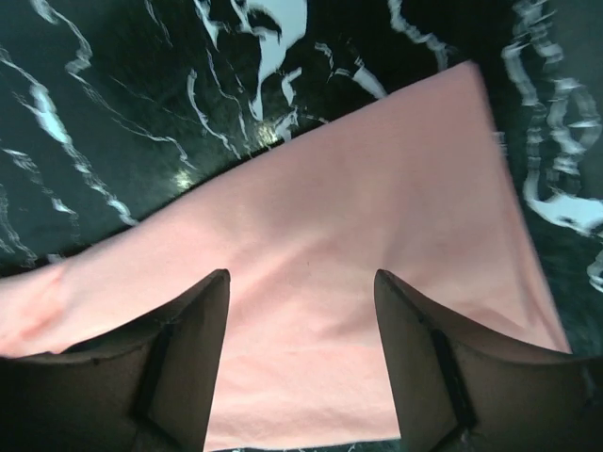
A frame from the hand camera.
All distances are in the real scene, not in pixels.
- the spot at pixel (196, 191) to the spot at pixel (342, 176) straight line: 7 centimetres
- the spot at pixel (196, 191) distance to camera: 18 centimetres
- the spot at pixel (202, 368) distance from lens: 11 centimetres
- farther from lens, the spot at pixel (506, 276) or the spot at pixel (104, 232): The spot at pixel (104, 232)
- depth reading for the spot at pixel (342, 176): 16 centimetres
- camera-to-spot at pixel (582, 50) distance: 12 centimetres
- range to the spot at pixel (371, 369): 21 centimetres
